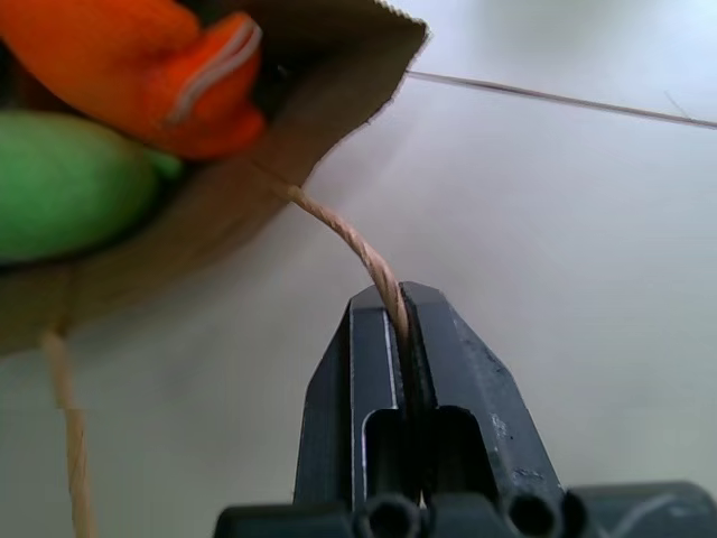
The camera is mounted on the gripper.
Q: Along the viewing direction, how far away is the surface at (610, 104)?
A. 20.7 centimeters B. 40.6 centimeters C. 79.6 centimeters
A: A
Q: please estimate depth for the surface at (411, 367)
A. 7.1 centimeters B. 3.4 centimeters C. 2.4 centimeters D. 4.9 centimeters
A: A
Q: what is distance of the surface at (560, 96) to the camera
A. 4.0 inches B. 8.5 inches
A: B
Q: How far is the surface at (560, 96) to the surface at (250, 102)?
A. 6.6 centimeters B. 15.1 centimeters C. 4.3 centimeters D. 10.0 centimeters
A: B
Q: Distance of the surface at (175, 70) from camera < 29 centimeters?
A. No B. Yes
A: B
